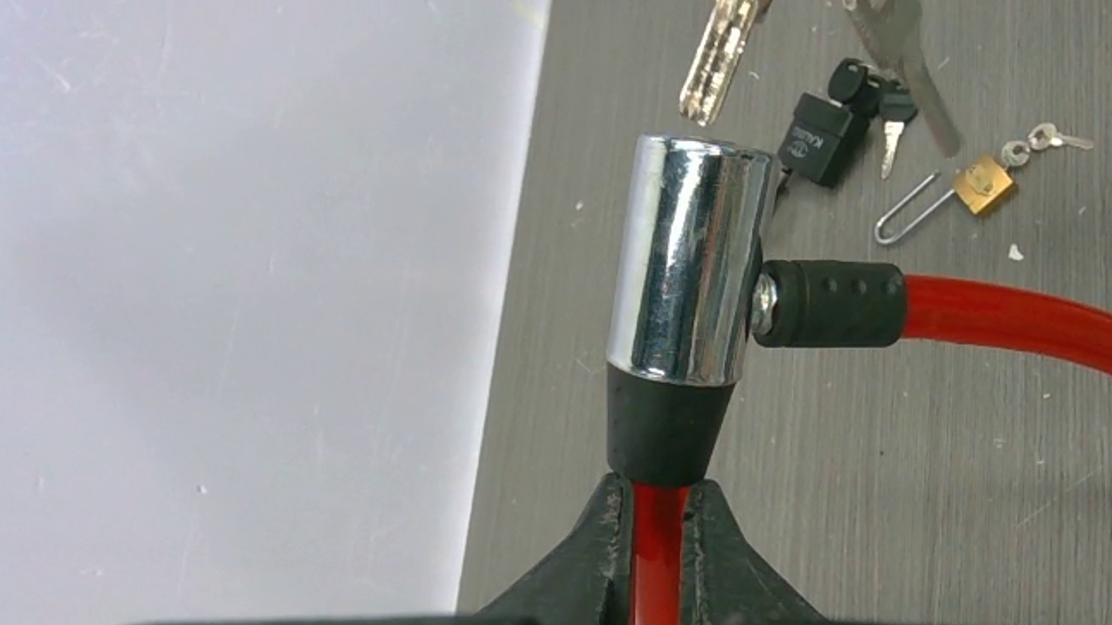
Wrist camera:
Give your best guess for how wide the chrome cylinder is. Measure in cm. Number only.
2.3
Please estimate the real-world length of the chrome cylinder, taking its longest visible dimension. Measure in cm. Number only.
3.9
Hey, which is nearer the camera, the small silver key at (1045,138) or the chrome cylinder?
chrome cylinder
How far is the brass padlock at (983,185) from me, looking through this camera? Measure in cm. Number only.
41.5
